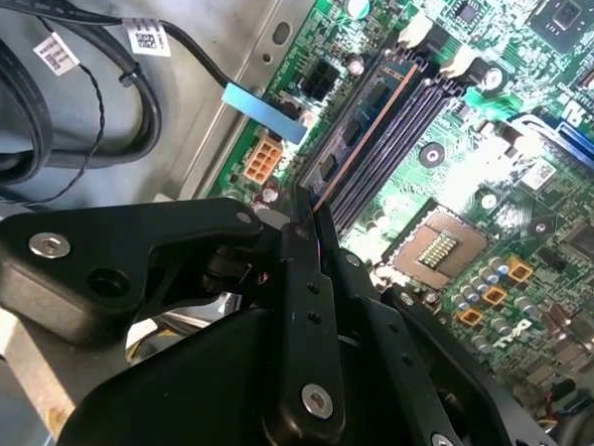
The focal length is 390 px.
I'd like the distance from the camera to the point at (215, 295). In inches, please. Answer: 4.2 in.
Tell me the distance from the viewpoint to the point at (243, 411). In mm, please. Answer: 64 mm.
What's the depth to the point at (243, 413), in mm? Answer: 64 mm.
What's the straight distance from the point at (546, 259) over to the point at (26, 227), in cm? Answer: 23.7 cm.
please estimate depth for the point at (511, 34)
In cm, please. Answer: 15.9 cm.
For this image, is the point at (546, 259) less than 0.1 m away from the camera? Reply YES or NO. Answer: NO.
